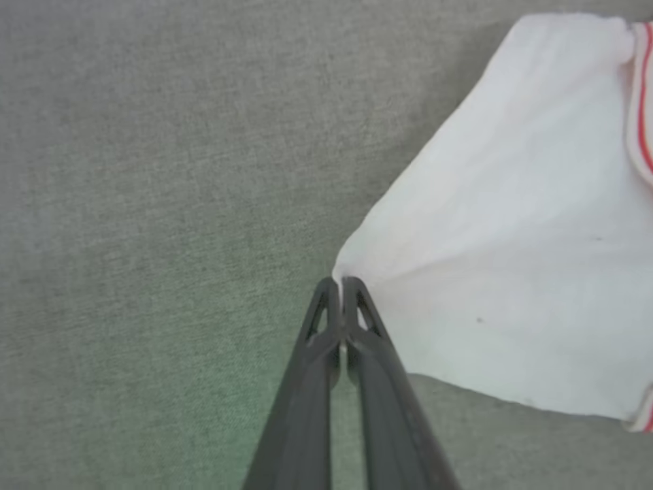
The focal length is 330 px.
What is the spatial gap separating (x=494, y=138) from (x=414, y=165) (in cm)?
3.6

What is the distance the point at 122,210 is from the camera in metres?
0.15

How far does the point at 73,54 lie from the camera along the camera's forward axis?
16.8 cm

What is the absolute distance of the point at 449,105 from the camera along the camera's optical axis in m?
0.15

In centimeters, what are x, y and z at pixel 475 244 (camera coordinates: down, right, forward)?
(0.0, 6.0, 13.3)

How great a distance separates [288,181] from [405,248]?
0.06 meters

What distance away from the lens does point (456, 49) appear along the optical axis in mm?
155

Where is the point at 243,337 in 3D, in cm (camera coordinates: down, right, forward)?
(3.9, -3.5, 14.6)

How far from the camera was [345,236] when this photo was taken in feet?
0.48

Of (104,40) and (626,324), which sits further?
(104,40)

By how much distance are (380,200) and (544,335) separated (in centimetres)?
8.3

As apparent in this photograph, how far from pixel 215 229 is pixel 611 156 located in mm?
175

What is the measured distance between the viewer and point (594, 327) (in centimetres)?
12.8

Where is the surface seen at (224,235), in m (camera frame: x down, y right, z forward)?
(-0.004, -0.044, 0.150)

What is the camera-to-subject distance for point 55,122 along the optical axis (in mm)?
163

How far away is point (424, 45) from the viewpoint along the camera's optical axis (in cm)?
15.6

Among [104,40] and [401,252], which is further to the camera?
[104,40]

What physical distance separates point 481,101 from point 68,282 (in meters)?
0.20

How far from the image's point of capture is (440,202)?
0.434 ft

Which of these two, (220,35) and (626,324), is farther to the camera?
(220,35)

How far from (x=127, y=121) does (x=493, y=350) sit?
0.616 ft
